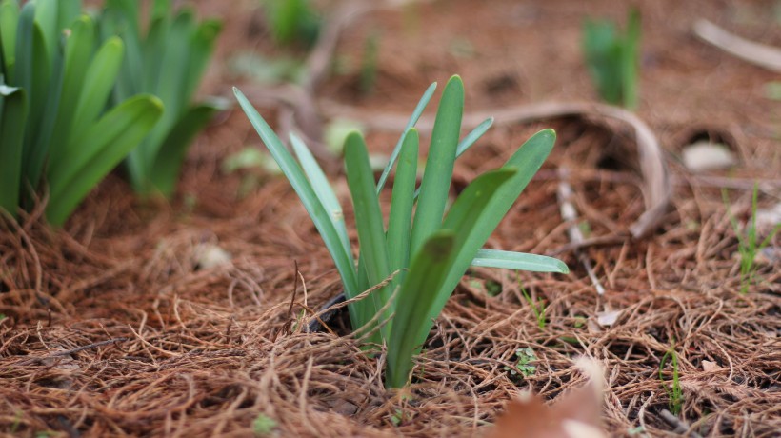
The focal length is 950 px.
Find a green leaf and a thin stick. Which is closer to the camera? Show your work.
Green leaf: pixel (308, 202), depth ≈ 49.6 cm
Thin stick: pixel (573, 227), depth ≈ 64.9 cm
Comparison: 49.6 < 64.9
Answer: green leaf
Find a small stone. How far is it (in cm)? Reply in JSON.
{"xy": [708, 157], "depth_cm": 75.1}
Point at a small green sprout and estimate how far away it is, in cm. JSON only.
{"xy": [613, 58], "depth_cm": 79.9}
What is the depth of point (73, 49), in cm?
59.8
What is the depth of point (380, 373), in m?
0.48
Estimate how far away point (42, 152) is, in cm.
59.9
